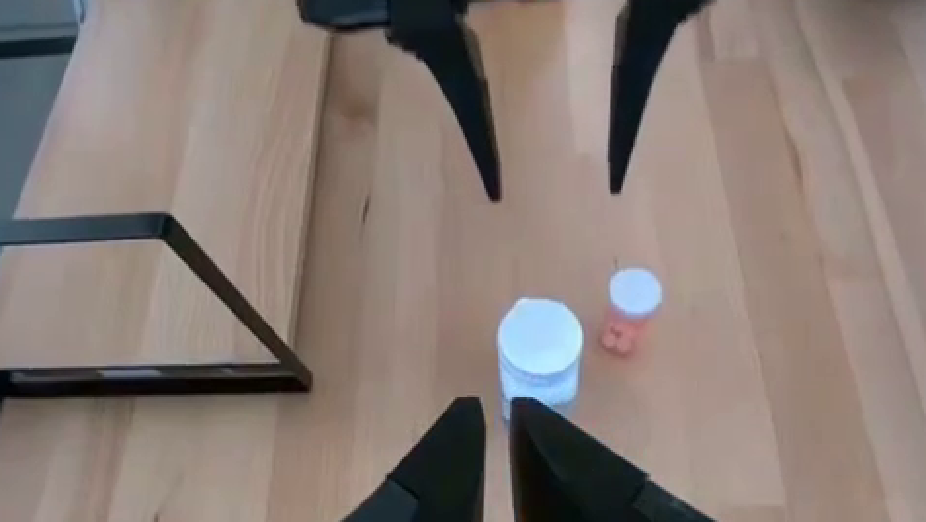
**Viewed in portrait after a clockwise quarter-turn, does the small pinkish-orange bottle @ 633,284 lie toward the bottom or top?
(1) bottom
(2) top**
(1) bottom

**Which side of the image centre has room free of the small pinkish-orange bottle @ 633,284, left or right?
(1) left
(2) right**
(1) left

